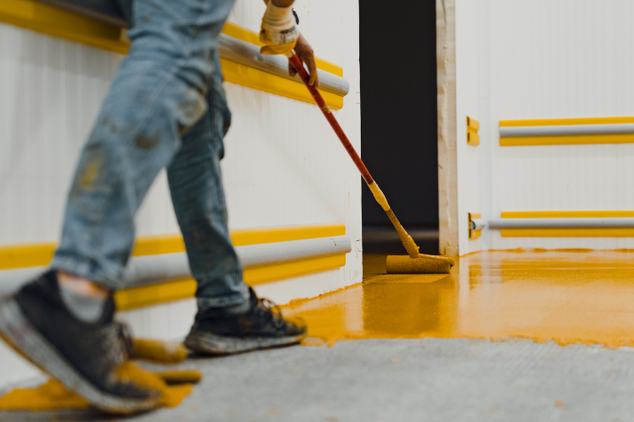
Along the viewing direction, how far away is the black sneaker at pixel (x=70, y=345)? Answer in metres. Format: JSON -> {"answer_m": 1.318}
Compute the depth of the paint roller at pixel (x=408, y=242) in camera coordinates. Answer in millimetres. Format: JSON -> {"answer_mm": 2918}
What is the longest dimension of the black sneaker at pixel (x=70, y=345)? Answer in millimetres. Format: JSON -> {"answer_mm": 265}
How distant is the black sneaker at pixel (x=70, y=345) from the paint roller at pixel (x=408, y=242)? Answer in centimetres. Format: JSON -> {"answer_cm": 165.5}
